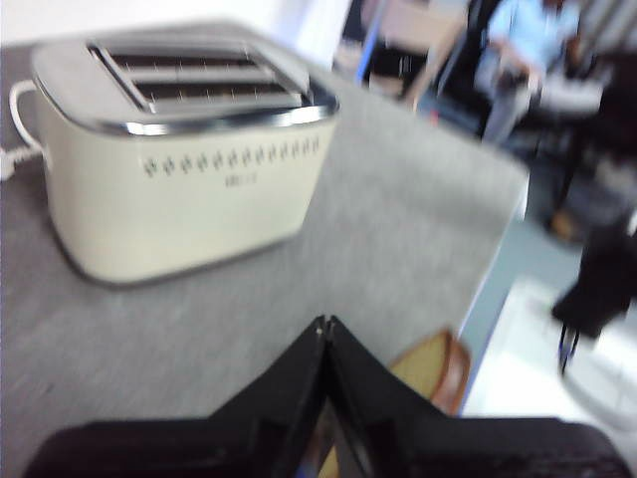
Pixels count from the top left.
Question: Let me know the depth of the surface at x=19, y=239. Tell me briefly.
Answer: 423 mm or so.

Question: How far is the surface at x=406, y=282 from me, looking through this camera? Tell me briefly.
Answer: Estimated at 544 mm.

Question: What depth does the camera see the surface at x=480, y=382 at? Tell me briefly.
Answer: Close to 458 mm.

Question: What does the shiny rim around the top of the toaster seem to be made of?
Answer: Shiny metal

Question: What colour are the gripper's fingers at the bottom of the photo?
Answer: Black

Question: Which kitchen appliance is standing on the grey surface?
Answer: Toaster

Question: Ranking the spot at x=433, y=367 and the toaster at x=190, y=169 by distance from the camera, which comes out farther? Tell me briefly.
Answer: The toaster lies farther out.

